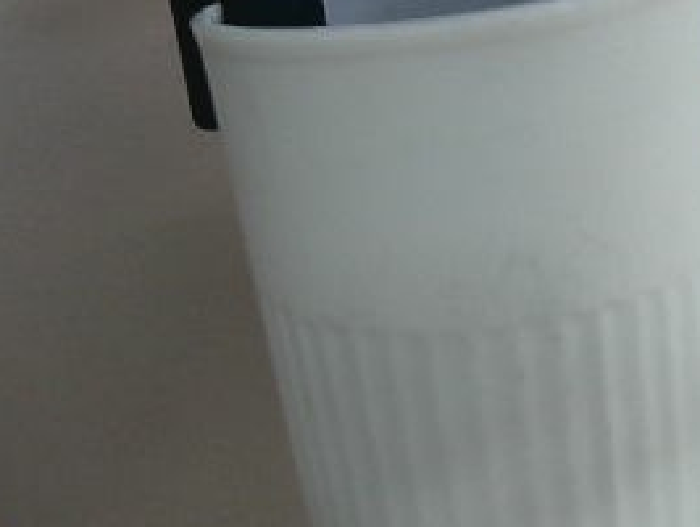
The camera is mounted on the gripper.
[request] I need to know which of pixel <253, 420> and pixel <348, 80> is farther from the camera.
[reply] Pixel <253, 420>.
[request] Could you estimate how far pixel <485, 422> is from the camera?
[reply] 198 millimetres.
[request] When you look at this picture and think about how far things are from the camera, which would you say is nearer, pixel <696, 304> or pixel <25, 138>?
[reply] Pixel <696, 304>.
